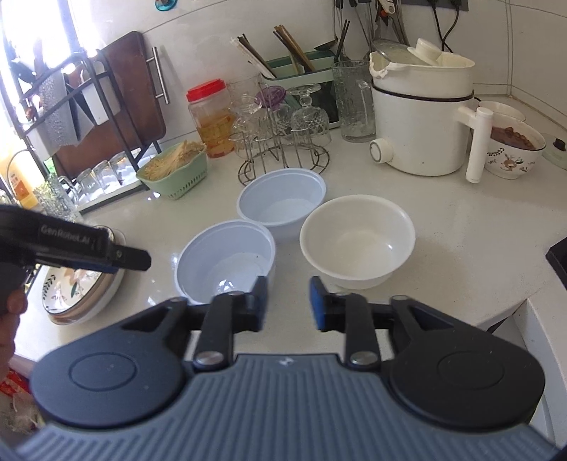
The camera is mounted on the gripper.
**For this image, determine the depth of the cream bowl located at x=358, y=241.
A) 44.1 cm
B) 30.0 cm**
B) 30.0 cm

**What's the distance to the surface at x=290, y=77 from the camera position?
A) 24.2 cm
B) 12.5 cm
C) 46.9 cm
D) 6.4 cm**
C) 46.9 cm

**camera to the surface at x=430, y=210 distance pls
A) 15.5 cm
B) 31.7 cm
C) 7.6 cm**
B) 31.7 cm

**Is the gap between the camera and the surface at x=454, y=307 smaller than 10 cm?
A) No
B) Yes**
A) No

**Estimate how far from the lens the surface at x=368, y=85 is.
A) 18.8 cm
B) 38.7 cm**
B) 38.7 cm

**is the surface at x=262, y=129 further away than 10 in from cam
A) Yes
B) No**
A) Yes

